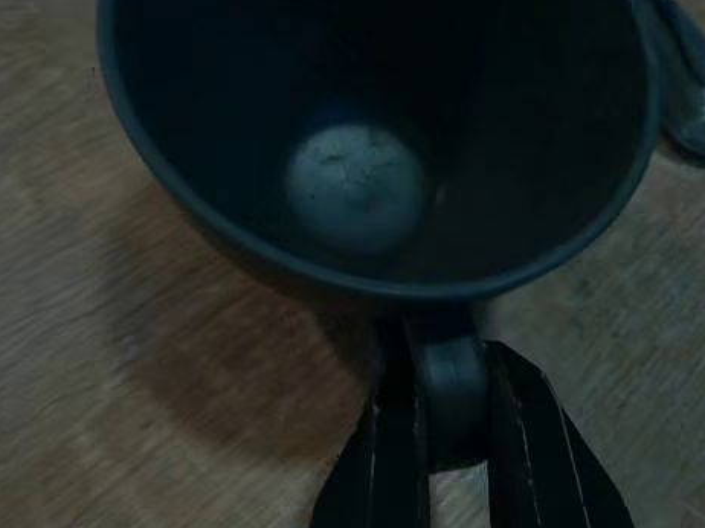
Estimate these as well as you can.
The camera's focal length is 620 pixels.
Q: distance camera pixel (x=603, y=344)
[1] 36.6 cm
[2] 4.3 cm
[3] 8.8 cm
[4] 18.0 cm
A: 4
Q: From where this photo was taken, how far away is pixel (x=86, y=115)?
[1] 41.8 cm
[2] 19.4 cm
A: 2
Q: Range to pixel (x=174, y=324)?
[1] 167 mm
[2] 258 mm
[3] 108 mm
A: 1
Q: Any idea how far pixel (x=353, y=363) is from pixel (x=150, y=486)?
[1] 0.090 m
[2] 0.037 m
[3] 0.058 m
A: 3
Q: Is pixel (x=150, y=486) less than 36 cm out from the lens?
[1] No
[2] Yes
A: 2
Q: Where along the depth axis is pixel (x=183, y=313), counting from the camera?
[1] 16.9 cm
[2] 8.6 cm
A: 1
